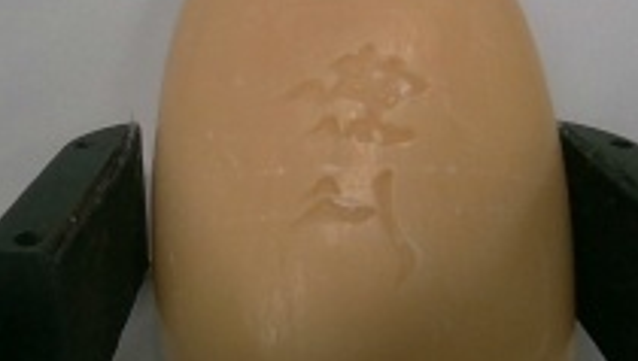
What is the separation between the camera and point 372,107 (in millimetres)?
78

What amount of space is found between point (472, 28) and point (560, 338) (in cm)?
3.9

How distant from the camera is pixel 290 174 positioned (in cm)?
7.6

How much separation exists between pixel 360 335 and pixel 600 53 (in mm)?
75

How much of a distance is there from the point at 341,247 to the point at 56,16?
0.076m

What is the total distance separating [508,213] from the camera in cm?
7.8

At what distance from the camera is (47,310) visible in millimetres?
64

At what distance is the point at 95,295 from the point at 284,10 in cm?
4.1

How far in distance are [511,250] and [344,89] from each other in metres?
0.027

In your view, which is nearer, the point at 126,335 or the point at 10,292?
the point at 10,292

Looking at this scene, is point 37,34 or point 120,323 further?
point 37,34

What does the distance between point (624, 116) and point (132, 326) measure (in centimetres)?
8.7

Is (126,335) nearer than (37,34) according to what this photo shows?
Yes

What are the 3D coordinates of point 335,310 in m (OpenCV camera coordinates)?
(0.002, 0.014, 0.072)

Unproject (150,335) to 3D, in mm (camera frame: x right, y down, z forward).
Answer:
(-24, 22, 93)

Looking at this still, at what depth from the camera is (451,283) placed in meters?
0.074

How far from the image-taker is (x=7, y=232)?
66 mm

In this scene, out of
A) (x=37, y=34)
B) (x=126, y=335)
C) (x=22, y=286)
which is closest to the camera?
(x=22, y=286)

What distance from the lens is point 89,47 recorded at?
11.5 cm

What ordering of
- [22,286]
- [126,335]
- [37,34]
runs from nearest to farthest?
[22,286]
[126,335]
[37,34]

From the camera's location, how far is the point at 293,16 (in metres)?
0.082

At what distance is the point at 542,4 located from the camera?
12.0cm

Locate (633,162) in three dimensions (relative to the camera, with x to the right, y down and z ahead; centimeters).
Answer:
(3.8, -0.2, 8.2)
